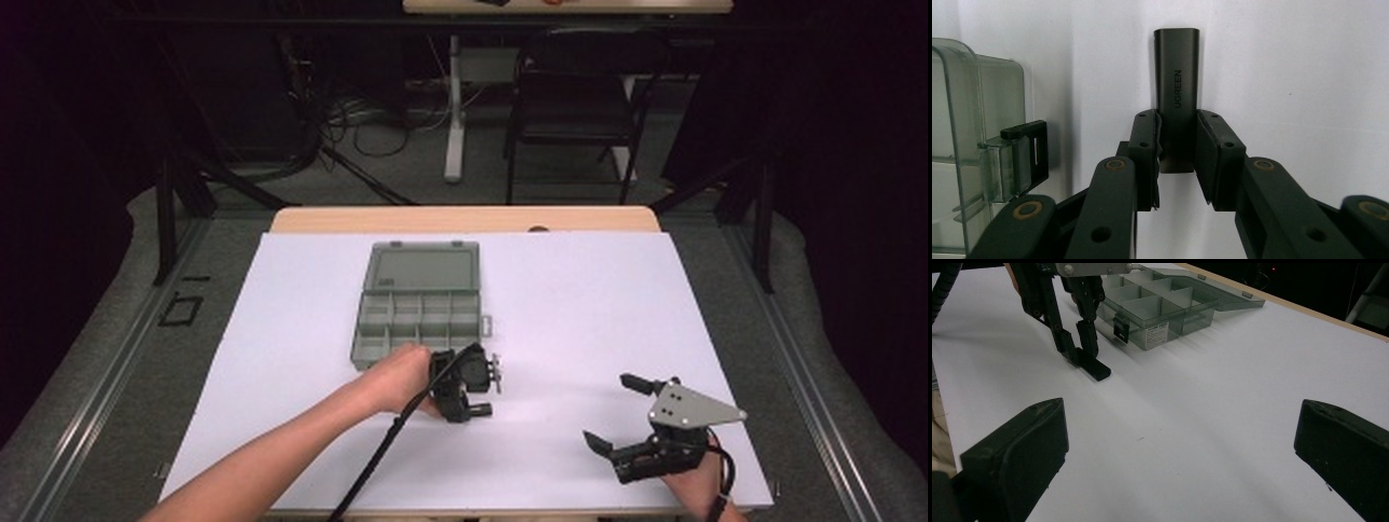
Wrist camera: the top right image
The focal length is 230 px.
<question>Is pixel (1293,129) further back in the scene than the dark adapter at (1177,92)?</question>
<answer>Yes.</answer>
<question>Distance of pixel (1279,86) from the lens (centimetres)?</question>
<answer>About 10.5 centimetres.</answer>
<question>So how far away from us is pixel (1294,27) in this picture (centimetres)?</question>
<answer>Close to 10.0 centimetres.</answer>
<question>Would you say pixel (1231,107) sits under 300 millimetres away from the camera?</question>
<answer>Yes.</answer>
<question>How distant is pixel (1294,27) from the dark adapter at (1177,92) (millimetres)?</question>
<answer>61 millimetres or so.</answer>
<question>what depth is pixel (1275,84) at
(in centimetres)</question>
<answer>Around 10.5 centimetres.</answer>
